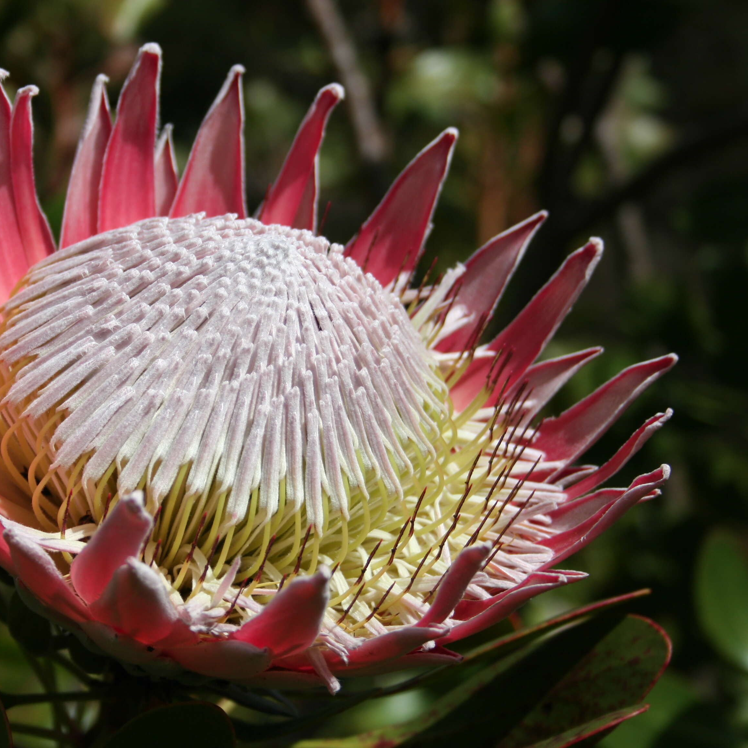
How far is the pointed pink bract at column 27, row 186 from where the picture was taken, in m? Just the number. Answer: 0.247
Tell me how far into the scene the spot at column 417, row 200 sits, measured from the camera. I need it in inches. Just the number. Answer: 10.5
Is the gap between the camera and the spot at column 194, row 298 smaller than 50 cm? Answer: Yes.
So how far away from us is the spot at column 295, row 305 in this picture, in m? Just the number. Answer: 0.231
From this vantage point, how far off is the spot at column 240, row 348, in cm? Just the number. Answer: 22.4
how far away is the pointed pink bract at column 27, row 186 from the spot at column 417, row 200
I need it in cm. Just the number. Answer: 8.6
